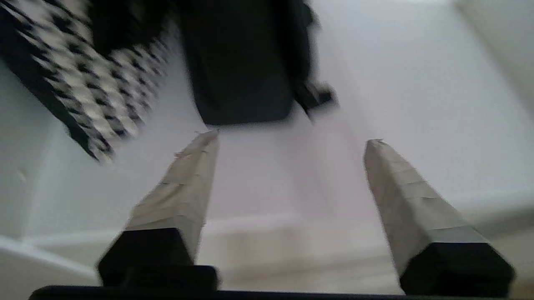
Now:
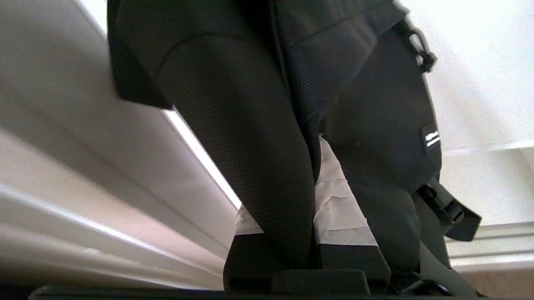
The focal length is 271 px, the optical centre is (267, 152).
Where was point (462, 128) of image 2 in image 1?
[355, 181]
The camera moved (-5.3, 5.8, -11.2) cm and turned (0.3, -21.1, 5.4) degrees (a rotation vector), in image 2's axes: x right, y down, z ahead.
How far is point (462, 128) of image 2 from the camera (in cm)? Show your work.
Match in image 1: (355, 181)
Lens distortion: small
Without the rotation = (355, 181) rotated by (-0.3, 21.1, -5.4) degrees = (490, 173)
Shift in y = 173 − 128 = 45 px
Pixels from centre = 173 − 152 = 21 px
Depth = (focal length × move down − pixels from centre × move ahead) / shift = (271 × 5.8 − 21 × (-11.2)) / 45 = (1571.8 − (-235.2)) / 45 = 1807 / 45 = 40.2 cm
